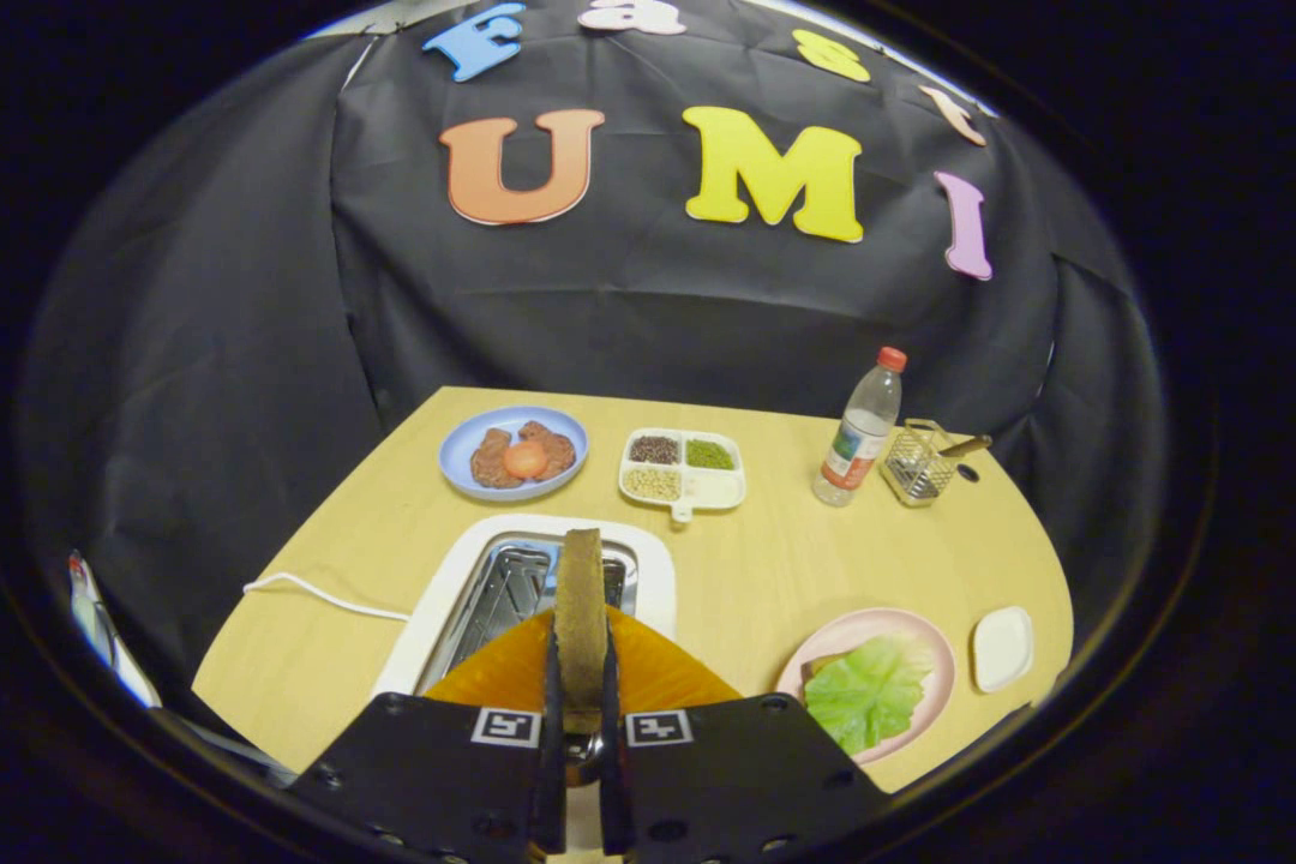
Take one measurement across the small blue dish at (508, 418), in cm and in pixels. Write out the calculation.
Physical size ≈ 20.3 cm
Edge pixels: (439, 453), (587, 453)
Size in the image = 587 - 439 = 148 px
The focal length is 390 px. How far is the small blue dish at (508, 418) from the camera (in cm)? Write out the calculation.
Distance from the camera = focal length · physical size / size in the image = 390 · 20.3 / 148 = 53.5 cm
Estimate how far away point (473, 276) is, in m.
0.653
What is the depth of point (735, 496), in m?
0.437
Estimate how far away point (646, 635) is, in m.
0.115
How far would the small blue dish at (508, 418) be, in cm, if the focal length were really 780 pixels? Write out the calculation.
Distance from the camera = focal length · physical size / size in the image = 780 · 20.3 / 148 = 107.0 cm
